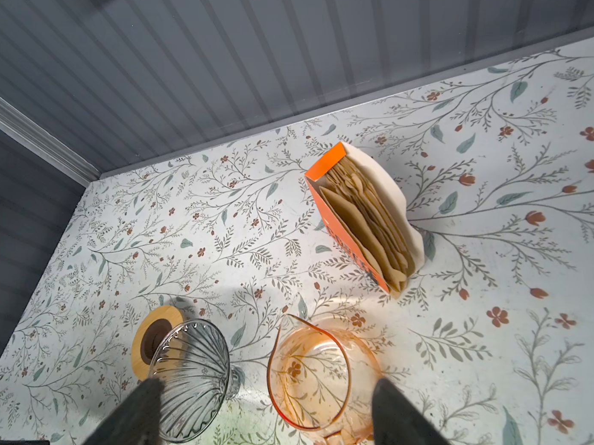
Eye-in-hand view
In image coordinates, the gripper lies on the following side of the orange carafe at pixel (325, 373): left.
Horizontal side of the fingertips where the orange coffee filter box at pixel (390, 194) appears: right
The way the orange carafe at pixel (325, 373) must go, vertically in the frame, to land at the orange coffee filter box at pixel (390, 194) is up.
